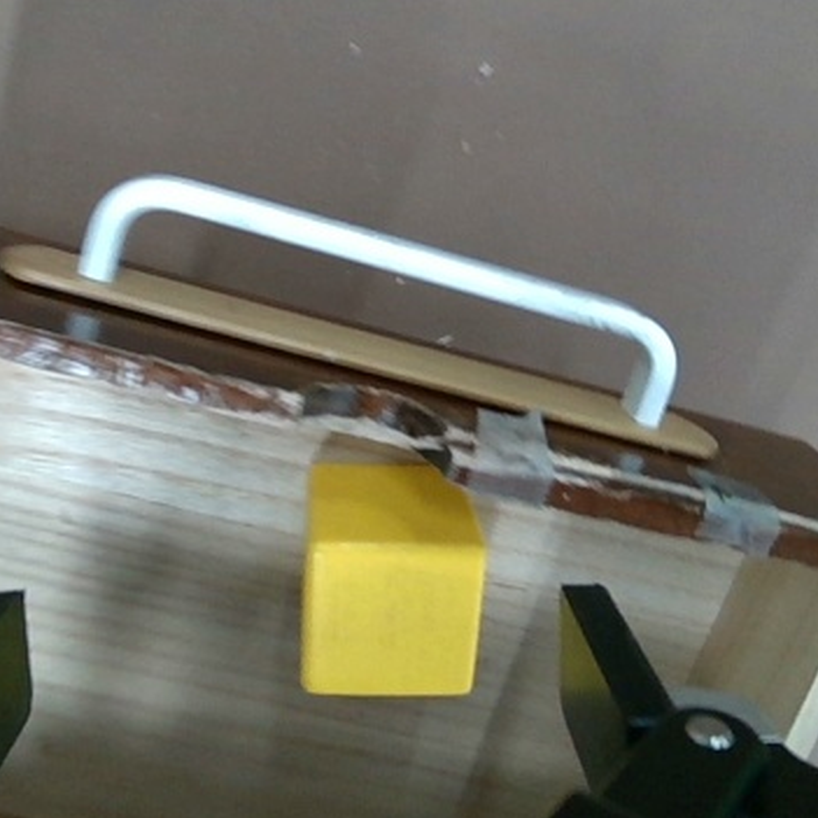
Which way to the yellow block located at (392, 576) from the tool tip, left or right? The answer is right.
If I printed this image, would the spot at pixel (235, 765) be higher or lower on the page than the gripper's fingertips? The spot at pixel (235, 765) is lower in the image.
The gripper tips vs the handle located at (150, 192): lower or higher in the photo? The gripper tips are lower in the photo.
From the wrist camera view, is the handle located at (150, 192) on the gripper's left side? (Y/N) Y
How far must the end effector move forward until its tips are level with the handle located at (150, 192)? About 7.3 centimeters, forward only.
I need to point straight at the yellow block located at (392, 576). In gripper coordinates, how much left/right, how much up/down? Shift 2.1 centimeters to the right and 3.0 centimeters down.
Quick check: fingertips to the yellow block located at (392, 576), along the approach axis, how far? 7.4 centimeters in the pointing direction.
